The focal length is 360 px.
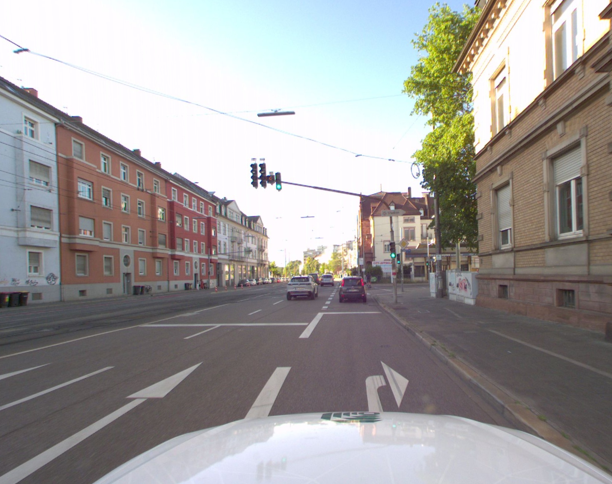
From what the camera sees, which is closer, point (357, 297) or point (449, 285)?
point (449, 285)

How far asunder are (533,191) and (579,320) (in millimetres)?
4024

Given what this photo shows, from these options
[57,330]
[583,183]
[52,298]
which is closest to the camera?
[583,183]

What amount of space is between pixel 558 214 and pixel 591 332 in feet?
11.4

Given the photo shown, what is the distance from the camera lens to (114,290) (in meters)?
39.0

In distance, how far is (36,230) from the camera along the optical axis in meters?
29.7

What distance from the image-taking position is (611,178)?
615 cm

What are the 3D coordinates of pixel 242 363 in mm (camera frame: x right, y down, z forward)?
(-1115, 2168, 6467)

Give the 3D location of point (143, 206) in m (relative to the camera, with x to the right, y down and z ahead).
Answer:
(-18.87, -3.97, 45.59)

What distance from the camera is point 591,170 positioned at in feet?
24.2

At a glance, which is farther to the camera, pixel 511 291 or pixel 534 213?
pixel 511 291

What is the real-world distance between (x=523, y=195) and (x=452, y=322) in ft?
14.4

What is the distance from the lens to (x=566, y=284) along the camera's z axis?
26.4 feet

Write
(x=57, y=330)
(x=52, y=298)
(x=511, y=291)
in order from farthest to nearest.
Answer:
(x=52, y=298) > (x=57, y=330) > (x=511, y=291)

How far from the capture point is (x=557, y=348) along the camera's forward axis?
5.82 m

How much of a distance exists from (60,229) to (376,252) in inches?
2048

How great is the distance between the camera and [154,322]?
13.6 m

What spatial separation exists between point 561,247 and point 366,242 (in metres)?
69.3

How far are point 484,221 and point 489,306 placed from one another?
10.8 ft

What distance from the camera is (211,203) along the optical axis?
66723 millimetres

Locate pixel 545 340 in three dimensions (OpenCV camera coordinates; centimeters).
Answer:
(478, 192, 650)

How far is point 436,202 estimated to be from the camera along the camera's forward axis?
19.3 m

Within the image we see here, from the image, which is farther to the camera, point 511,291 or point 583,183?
point 511,291
